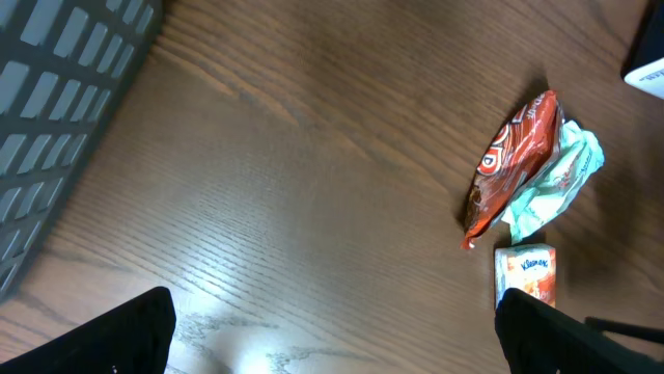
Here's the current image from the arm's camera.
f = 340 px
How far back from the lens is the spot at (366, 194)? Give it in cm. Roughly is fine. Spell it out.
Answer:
Thirty-two centimetres
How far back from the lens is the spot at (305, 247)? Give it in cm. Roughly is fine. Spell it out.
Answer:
Thirty-two centimetres
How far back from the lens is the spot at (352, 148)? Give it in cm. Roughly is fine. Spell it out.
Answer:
Thirty-two centimetres
